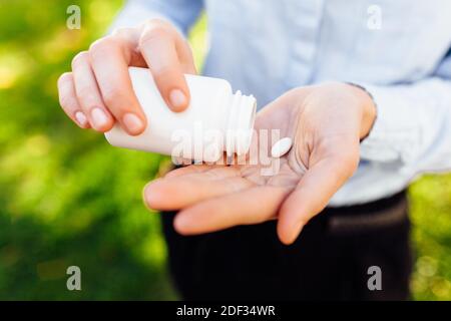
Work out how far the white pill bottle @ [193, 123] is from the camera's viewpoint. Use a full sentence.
The range from the camera to the white pill bottle @ [193, 123] is 541mm.

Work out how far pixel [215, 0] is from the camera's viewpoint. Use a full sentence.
The range from the camera to pixel [215, 0] is 637mm.

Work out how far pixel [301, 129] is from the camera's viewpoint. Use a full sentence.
The range from the camera to pixel [301, 129] is 545mm.

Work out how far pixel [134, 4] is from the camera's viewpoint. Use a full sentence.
The range from the camera to pixel [134, 4] is 690mm.

